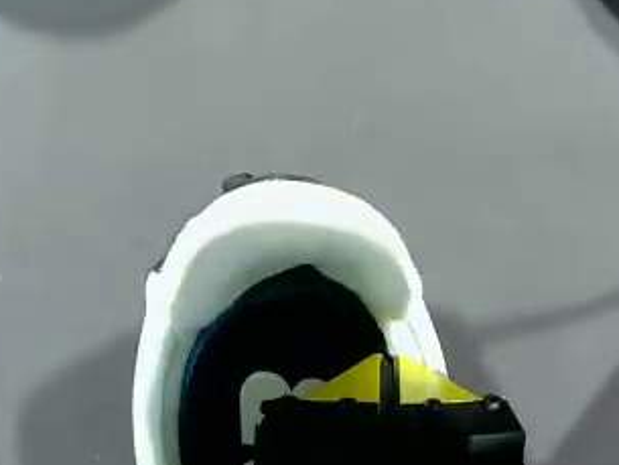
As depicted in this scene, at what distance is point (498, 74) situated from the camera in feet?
0.72

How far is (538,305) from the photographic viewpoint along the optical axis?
19.3 cm

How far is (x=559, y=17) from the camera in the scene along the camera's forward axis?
0.780 feet

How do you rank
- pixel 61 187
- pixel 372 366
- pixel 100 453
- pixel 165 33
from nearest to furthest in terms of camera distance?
pixel 372 366 → pixel 100 453 → pixel 61 187 → pixel 165 33

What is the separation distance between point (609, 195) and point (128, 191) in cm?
26.5

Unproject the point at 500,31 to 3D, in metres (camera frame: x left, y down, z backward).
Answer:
(-0.115, -0.127, -0.229)

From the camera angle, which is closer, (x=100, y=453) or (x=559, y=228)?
(x=100, y=453)

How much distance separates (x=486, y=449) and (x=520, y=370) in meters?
0.14

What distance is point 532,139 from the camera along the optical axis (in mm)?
213

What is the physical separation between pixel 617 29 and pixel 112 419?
0.41m

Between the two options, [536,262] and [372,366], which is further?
[536,262]

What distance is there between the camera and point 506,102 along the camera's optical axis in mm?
217

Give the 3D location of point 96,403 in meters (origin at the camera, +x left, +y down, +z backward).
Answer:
(0.102, 0.078, -0.170)

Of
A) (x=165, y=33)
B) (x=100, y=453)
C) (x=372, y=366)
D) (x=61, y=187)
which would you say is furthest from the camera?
(x=165, y=33)

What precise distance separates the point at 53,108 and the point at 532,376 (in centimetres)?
28.6

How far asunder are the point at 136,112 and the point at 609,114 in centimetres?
28.5

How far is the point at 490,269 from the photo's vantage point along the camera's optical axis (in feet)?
0.64

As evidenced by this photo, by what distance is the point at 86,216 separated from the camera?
18.9 cm

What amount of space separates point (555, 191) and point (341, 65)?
0.446 ft

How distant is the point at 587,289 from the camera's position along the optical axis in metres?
0.20

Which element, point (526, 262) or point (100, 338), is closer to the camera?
point (100, 338)

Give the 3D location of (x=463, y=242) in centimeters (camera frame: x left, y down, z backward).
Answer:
(-7.4, 0.5, -19.8)

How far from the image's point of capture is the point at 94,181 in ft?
0.63
